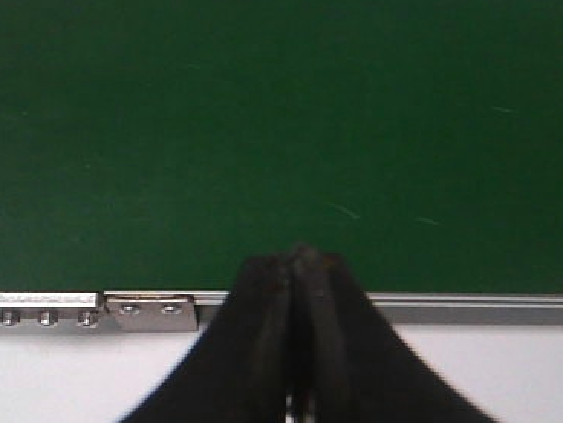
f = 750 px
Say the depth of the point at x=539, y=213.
The depth is 307 mm.

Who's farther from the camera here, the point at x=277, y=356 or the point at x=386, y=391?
Farther: the point at x=277, y=356

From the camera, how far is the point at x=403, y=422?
72 mm or so.

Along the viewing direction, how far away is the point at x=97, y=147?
I'd estimate 305 mm.

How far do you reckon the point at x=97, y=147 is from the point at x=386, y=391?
Just about 246 mm.

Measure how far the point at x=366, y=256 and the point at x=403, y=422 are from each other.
Roughly 227 mm in a straight line.

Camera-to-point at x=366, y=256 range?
The point at x=366, y=256 sits about 297 mm away.

